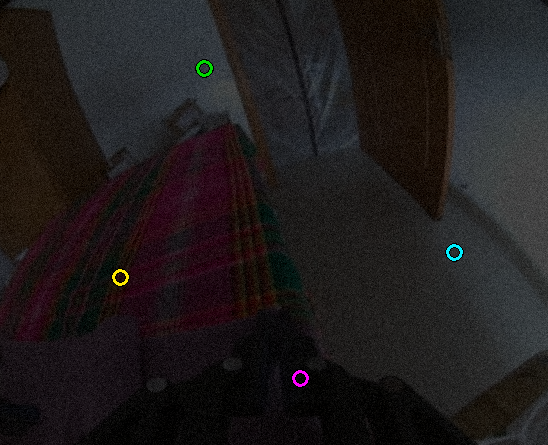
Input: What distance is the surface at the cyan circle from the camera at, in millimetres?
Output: 902 millimeters
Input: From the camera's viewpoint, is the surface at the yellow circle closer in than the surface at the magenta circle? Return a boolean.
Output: False
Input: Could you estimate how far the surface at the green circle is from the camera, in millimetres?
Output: 1165 millimeters
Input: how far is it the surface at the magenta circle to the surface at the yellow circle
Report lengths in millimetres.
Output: 228 millimeters
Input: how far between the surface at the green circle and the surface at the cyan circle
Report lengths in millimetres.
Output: 1619 millimeters
